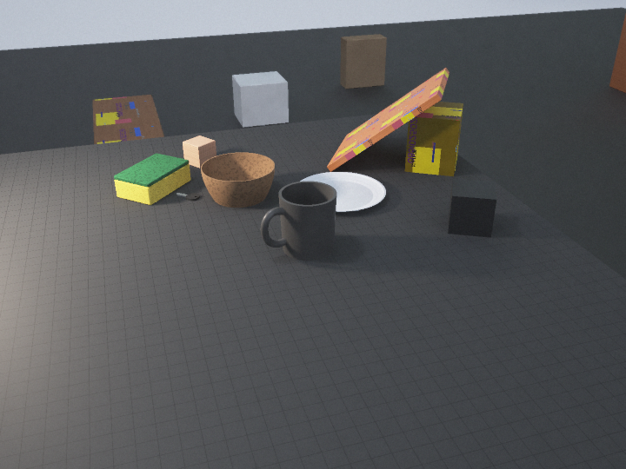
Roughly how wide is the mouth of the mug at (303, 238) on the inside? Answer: About 6.9 centimetres.
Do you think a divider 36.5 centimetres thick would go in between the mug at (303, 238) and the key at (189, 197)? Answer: No.
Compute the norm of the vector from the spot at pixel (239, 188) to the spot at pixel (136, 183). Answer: About 16.2 centimetres.
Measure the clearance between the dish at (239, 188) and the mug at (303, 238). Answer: About 10.2 centimetres.
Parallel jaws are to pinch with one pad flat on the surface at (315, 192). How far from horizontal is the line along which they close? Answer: About 2 degrees.
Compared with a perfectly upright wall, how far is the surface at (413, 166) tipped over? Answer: About 0 degrees.
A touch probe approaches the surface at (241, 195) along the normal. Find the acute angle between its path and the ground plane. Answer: About 18 degrees.
